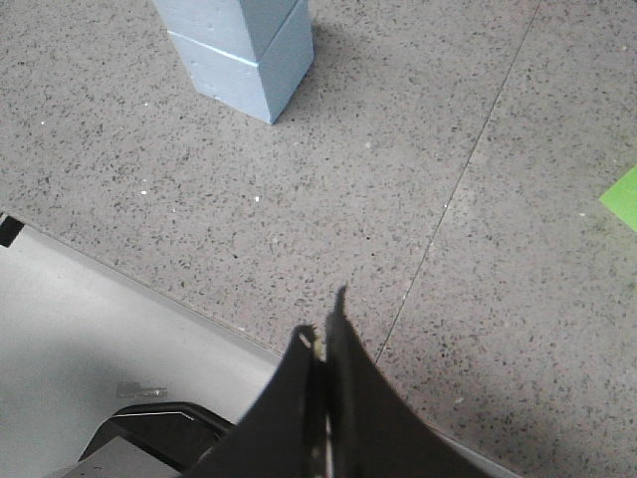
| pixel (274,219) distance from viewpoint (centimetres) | 30.5 |
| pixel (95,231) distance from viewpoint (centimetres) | 31.0 |
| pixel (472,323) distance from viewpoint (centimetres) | 27.5 |
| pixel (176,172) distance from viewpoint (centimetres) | 32.1 |
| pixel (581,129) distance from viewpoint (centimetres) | 31.3 |
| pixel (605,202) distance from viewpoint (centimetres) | 29.3 |
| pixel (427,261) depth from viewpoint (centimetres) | 28.9 |
